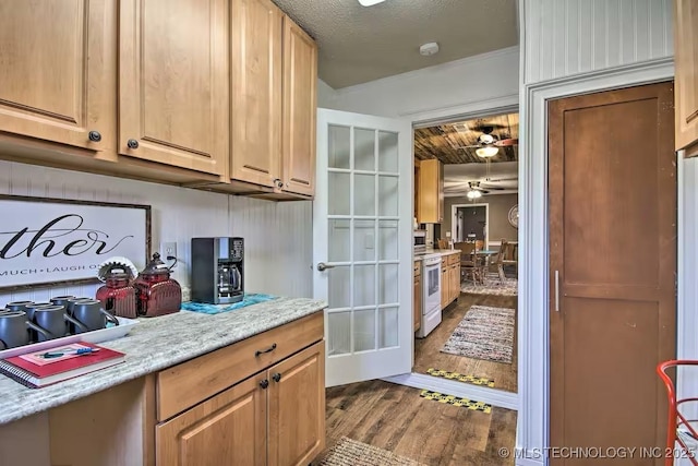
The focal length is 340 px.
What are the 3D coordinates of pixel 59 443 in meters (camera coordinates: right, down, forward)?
(-0.85, 0.62, 1.00)

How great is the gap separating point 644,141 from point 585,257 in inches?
22.5

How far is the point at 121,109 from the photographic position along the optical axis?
1120 millimetres

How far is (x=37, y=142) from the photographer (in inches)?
37.3

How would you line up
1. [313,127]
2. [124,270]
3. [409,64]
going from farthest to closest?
1. [409,64]
2. [313,127]
3. [124,270]

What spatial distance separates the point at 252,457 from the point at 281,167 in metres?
1.32

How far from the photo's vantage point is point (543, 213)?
1706 mm

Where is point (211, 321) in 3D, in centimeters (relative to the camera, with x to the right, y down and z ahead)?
(-53, 34, 131)

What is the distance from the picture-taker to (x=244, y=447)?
3.97 ft

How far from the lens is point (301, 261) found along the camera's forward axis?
265 cm

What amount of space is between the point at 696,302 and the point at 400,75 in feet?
7.36

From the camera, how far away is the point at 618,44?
1.55 m

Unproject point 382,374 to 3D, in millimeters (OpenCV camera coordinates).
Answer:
(253, 1079, 2602)

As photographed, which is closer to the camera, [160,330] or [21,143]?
[21,143]

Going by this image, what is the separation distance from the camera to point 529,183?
1.74 m

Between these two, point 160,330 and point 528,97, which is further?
point 528,97

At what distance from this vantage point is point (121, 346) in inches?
40.1

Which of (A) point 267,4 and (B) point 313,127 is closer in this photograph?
(A) point 267,4

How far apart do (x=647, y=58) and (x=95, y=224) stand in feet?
8.00

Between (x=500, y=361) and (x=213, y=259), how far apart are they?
2.73 meters

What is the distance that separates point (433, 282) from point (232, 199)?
2784 mm

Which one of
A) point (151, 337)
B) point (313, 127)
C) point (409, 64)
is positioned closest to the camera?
point (151, 337)

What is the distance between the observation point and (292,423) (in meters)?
1.45
